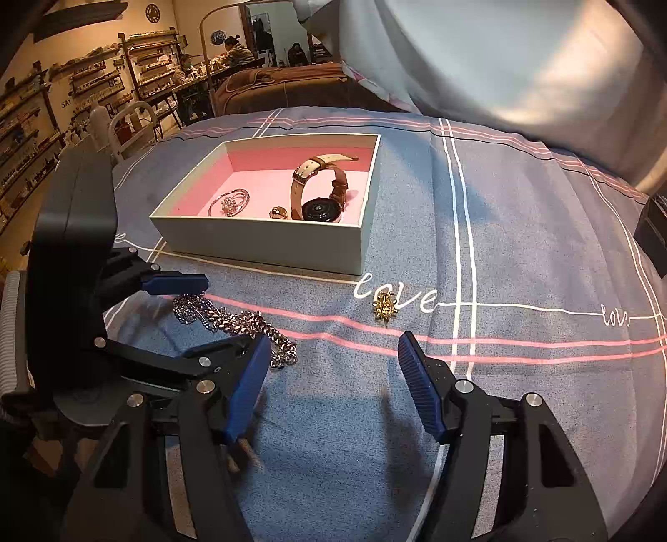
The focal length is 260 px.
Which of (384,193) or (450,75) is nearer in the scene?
(384,193)

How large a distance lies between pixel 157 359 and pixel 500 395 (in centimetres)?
20.6

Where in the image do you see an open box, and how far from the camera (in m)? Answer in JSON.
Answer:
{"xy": [267, 242], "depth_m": 0.184}

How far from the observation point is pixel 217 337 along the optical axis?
0.170 metres

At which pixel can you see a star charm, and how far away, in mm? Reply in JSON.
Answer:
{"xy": [229, 202], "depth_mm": 263}

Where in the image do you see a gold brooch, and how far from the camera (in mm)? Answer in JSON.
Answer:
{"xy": [384, 309], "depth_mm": 173}

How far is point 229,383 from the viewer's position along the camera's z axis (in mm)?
76

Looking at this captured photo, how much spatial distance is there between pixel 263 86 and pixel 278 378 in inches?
47.70

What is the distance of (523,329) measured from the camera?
15.3 centimetres

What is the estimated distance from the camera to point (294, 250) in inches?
7.25

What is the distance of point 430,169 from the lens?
0.275m

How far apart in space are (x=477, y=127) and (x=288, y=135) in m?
0.327

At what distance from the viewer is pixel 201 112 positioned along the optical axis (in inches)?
108.30

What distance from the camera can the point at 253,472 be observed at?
0.346 feet

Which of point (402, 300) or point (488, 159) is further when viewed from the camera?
point (488, 159)

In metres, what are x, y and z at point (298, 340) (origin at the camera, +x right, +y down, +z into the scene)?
(-0.023, 0.047, 0.165)

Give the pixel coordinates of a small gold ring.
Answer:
[278,214]

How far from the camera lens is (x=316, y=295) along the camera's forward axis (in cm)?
18.4

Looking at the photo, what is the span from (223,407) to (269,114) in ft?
1.636

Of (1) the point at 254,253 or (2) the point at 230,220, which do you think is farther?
(1) the point at 254,253

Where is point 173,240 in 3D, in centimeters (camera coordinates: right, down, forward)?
(-15.5, -2.9, 21.4)

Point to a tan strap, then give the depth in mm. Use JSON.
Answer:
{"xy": [297, 191], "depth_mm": 200}
